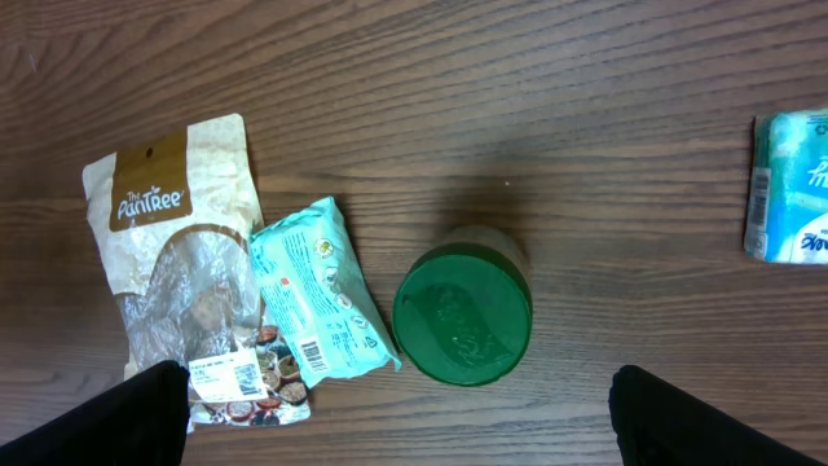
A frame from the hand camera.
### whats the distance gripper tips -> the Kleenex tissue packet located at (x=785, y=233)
It's 21.8 cm.

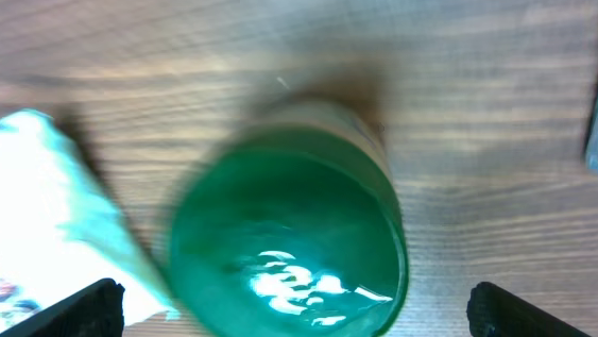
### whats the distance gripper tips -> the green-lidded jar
It's 1.8 cm.

